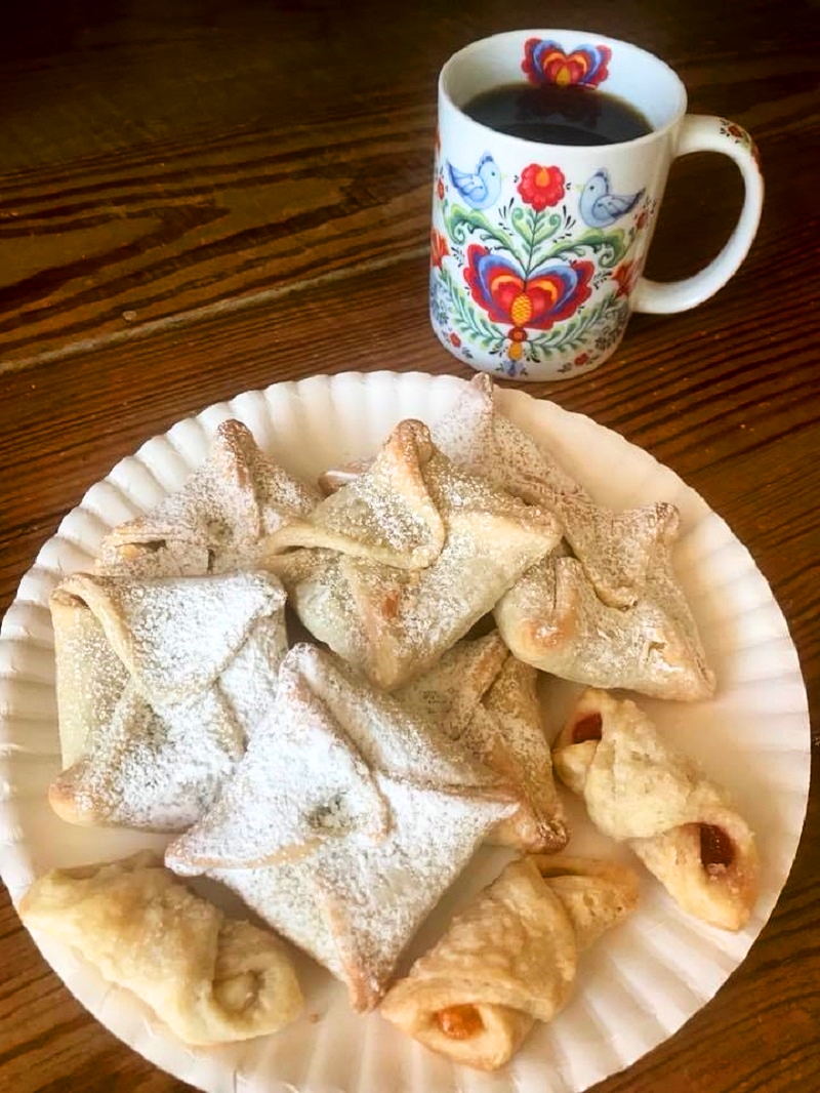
the white mug rim z-depth: 0.535 m
required jaw opening for the powdered sugar dusted pastry seen at (349, 822): 0.085 m
the pastry with red jam seen at (659, 809) camera depth: 0.426 m
the powdered sugar dusted pastry seen at (349, 822) or the ceramic mug nearer camera: the powdered sugar dusted pastry
